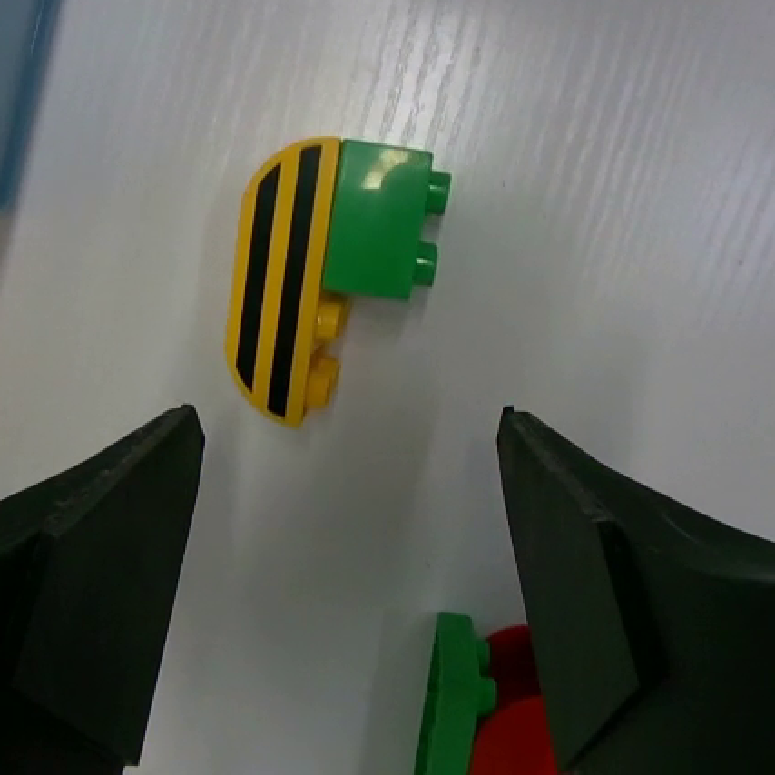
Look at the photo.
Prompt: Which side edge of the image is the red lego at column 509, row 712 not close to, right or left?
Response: left

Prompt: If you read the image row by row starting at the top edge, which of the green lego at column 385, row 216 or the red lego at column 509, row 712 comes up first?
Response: the green lego

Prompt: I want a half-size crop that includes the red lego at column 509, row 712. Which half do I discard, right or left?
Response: left

